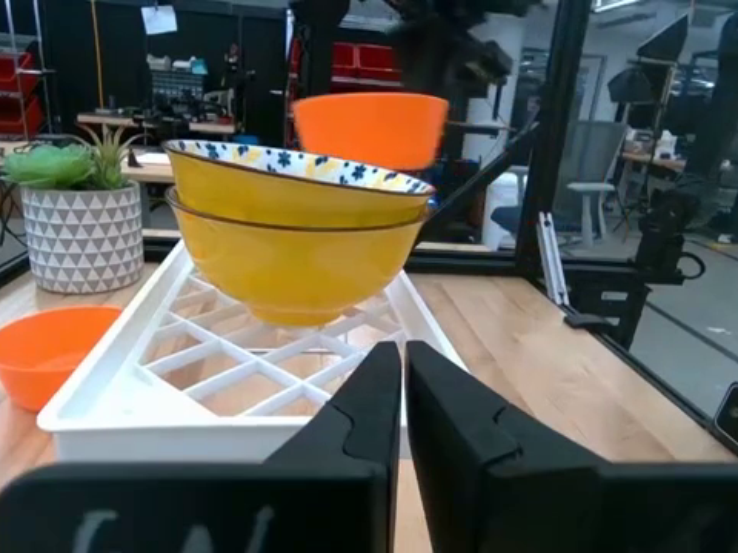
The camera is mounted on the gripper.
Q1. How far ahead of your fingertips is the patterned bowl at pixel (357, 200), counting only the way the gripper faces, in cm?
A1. 7.9

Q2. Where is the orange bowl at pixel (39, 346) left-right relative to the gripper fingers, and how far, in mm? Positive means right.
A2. -291

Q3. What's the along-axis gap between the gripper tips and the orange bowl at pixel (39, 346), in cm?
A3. 28.9

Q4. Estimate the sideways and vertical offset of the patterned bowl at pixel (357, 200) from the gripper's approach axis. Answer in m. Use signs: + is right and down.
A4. (-0.011, -0.022)

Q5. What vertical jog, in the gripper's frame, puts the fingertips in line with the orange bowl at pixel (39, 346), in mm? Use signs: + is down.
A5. 145

